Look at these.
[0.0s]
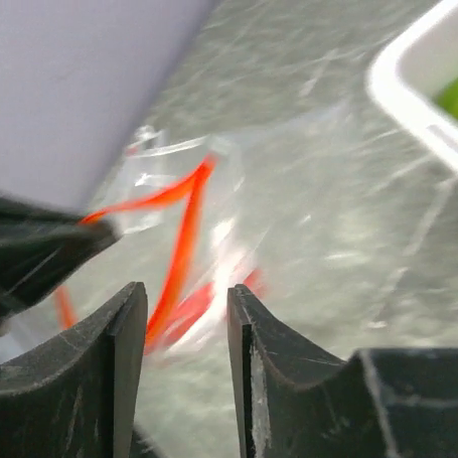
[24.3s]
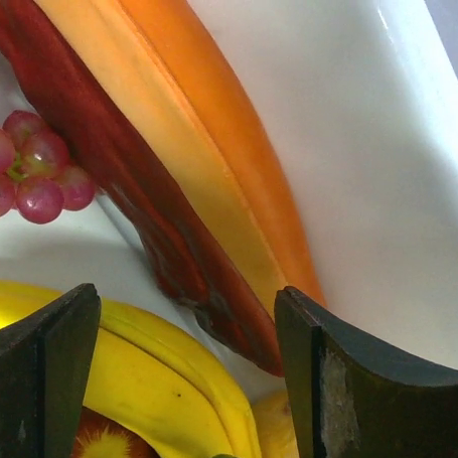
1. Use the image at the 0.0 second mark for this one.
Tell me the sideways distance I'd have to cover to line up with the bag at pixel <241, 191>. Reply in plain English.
About 5.6 cm right, I think.
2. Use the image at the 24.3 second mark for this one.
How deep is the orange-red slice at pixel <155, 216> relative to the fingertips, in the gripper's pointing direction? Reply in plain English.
3.6 cm.
